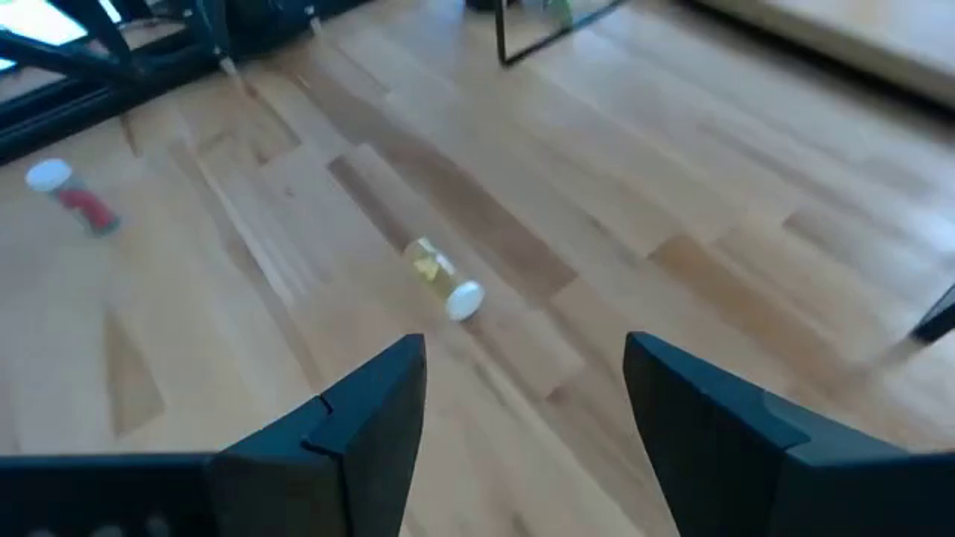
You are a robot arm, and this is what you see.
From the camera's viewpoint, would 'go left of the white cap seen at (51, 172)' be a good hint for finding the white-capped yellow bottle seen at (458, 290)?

no

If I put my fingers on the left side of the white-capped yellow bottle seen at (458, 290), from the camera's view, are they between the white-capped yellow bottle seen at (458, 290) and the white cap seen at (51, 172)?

yes

